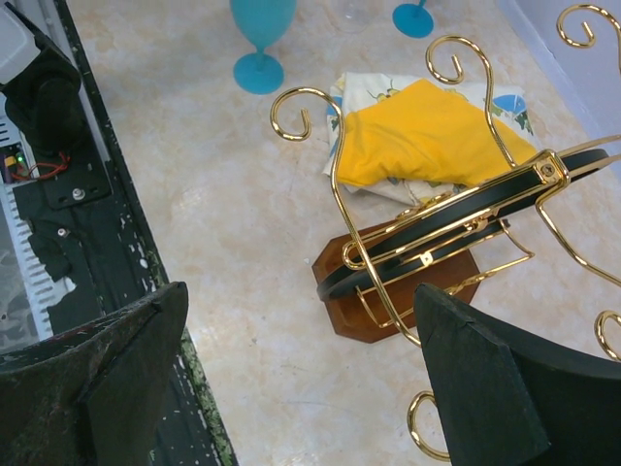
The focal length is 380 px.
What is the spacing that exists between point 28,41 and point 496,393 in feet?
1.452

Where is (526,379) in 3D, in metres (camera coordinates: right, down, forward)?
(0.043, 0.029, 0.076)

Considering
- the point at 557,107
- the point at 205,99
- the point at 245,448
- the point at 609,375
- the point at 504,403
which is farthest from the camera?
the point at 557,107

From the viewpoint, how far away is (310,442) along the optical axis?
16.67 inches

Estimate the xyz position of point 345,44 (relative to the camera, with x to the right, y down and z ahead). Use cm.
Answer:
(5.7, -31.0, 61.0)

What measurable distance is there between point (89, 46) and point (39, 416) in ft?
2.027

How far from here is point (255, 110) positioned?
54.5 cm

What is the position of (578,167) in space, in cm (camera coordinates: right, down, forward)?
(17.1, -4.4, 23.9)

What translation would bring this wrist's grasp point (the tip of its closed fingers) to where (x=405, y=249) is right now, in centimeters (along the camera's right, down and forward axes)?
(6.4, -1.2, 9.3)

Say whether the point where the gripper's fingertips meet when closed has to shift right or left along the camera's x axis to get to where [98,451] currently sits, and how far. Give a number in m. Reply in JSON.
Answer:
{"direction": "left", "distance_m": 0.044}

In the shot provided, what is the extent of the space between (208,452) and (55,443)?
15.24 inches

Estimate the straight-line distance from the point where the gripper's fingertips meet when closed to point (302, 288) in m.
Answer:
0.330

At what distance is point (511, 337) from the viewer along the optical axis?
92mm

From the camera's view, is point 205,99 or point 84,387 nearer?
point 84,387

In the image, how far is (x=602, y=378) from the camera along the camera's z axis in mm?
60

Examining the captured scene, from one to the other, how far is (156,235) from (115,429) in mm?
402

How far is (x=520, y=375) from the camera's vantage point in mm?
77

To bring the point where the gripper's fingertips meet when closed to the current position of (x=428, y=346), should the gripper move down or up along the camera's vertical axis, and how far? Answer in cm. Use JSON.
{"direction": "down", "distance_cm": 1.9}

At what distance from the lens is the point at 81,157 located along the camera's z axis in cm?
47.4

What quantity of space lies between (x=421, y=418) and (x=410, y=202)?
0.275 meters

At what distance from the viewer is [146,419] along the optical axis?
0.111 metres

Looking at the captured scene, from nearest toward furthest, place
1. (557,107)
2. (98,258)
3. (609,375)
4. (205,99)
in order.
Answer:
1. (609,375)
2. (98,258)
3. (205,99)
4. (557,107)

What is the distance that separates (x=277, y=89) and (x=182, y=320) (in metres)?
0.485

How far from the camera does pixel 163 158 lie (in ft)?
1.640

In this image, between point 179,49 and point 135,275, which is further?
point 179,49

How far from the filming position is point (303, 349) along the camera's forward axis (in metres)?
0.454
